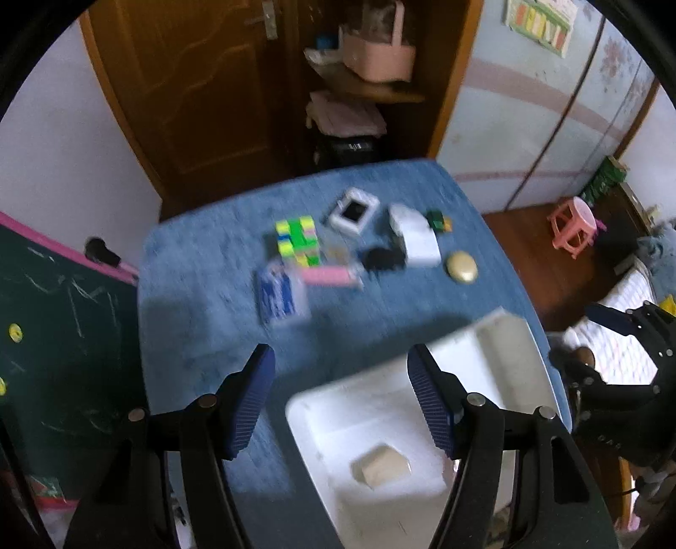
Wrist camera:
Let me check the distance from the surface at (320, 349) to the surface at (403, 431). [inches] Leave out the unit.
6.2

Measure how far the surface at (509, 341) and the surface at (180, 301) are from each other. [inches] Leave out the unit.
19.5

Which one is farther, camera-wise: the surface at (320, 349) or the surface at (494, 147)?
surface at (494, 147)

Next: the surface at (509, 341) or the surface at (424, 111), which is closer to the camera?
surface at (509, 341)

Please report the distance between the lens and the surface at (180, 301). [inches] Leave out the unit.
14.0

What distance separates the surface at (320, 215) from the camera, in inches? Leave out the unit.
16.9

